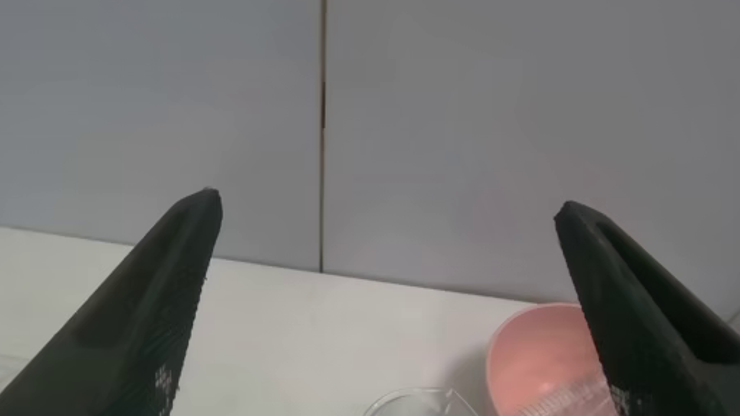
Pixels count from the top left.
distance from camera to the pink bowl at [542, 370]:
38.3 centimeters.
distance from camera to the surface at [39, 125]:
40.2 centimeters.
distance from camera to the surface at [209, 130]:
38.4 centimeters.
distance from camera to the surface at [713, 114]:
33.4 centimeters.
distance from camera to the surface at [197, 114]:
37.5 centimeters.
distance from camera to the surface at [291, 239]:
45.5 centimeters.
